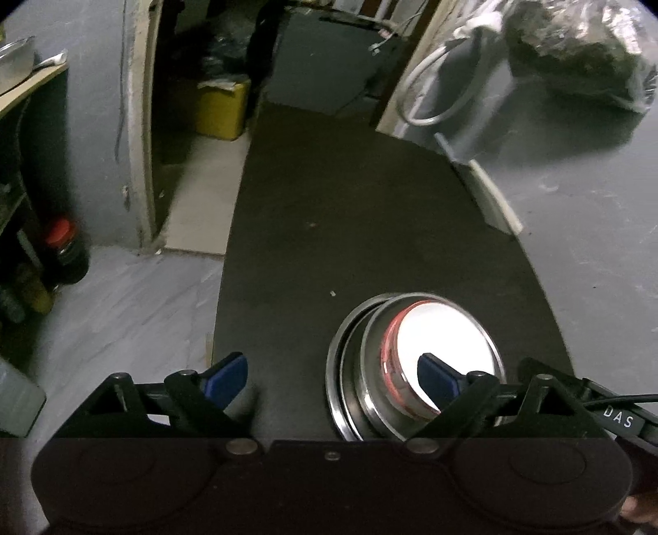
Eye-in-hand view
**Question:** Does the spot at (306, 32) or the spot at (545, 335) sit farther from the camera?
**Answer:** the spot at (306, 32)

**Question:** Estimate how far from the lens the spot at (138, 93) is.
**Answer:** about 58.2 cm

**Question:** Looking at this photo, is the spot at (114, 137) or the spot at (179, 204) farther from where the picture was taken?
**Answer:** the spot at (179, 204)

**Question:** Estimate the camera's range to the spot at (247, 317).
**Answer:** about 23.9 cm

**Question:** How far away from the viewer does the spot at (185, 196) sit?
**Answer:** about 124.9 cm

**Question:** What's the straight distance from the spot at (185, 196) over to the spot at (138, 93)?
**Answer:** about 69.2 cm

